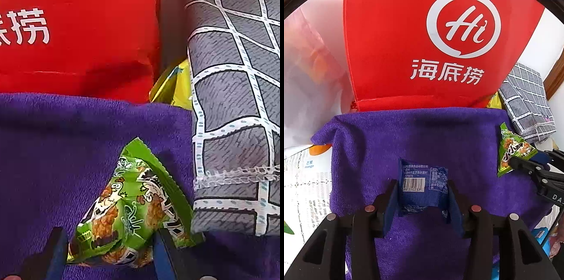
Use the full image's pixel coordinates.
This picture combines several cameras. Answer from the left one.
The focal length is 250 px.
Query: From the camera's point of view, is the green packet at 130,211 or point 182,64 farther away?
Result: point 182,64
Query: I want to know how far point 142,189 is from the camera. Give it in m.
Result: about 0.116 m
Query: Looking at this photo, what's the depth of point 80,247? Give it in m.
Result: about 0.107 m
